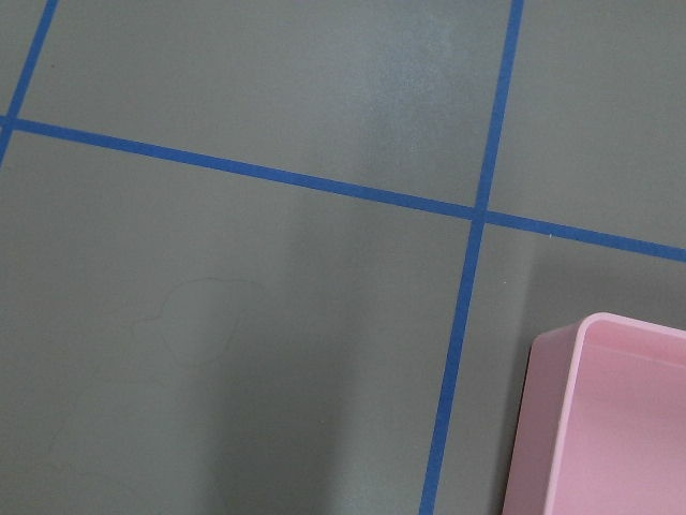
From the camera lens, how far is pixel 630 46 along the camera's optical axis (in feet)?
1.355

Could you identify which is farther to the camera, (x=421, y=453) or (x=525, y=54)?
(x=525, y=54)

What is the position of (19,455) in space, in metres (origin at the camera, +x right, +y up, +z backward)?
(-0.248, -0.153, -0.377)

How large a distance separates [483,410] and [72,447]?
31.3 cm

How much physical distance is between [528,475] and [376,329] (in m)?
0.141

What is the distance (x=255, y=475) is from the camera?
36.8cm

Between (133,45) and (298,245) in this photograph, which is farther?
(133,45)

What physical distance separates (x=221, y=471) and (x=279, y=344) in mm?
102

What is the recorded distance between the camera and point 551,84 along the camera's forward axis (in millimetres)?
410

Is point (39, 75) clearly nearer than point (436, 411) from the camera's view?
No

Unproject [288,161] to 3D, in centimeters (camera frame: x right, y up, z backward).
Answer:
(-4.6, 7.8, -40.8)

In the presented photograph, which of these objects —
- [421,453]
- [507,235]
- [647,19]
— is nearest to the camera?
[421,453]

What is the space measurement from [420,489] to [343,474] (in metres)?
0.057

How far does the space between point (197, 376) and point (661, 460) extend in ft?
1.144

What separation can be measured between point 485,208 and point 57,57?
0.389 m

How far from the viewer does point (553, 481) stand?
0.268 metres

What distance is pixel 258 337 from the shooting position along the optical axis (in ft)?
1.264

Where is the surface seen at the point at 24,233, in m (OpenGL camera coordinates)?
(-0.263, 0.019, -0.406)

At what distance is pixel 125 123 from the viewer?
419 mm

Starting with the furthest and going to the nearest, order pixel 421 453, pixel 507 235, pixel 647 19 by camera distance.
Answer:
1. pixel 647 19
2. pixel 507 235
3. pixel 421 453

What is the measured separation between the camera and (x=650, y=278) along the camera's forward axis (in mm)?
381

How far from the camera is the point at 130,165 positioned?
412 mm

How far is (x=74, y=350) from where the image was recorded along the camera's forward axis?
1.276 feet
